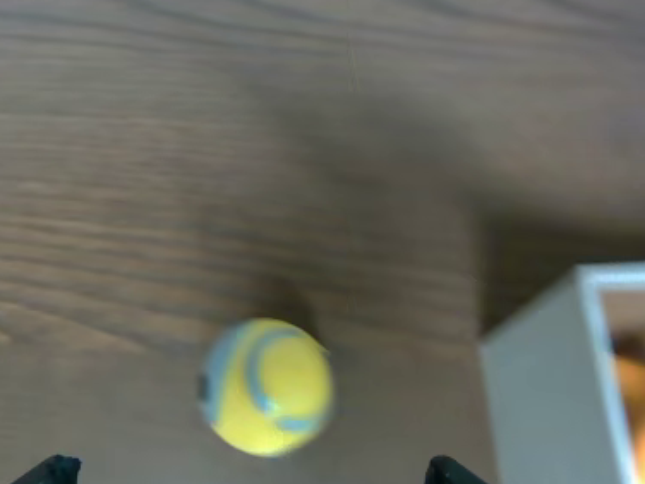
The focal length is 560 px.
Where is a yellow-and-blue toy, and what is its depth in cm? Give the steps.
Position in the image: (265, 387)
Opposite edges: (246, 452), (288, 325)
Size in pixels = √((288 - 246)² + (452 - 325)²) = 134 px
True size ≈ 5.5 cm
Distance from the camera = focal length · true size / size in pixels = 560 · 5.5 / 134 = 23.0 cm
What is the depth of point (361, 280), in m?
0.294
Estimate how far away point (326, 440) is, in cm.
26.8
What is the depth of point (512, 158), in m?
0.311
